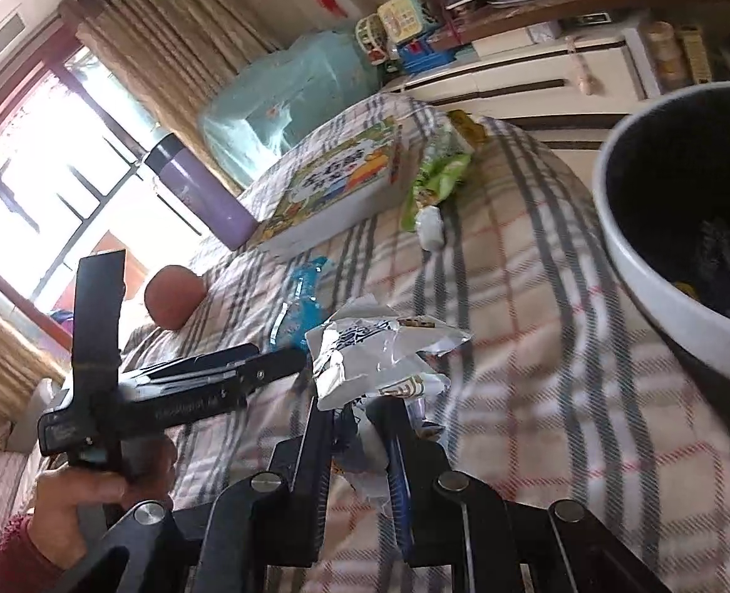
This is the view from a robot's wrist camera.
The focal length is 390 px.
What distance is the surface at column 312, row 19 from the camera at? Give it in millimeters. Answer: roughly 1694 mm
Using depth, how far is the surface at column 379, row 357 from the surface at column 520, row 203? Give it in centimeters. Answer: roughly 14 cm
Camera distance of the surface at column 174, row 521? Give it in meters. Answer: roughly 0.06 m
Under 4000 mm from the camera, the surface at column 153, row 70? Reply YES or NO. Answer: YES
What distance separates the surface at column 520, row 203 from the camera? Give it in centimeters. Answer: roughly 21 cm
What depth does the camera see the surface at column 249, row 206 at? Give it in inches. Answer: roughly 24 in
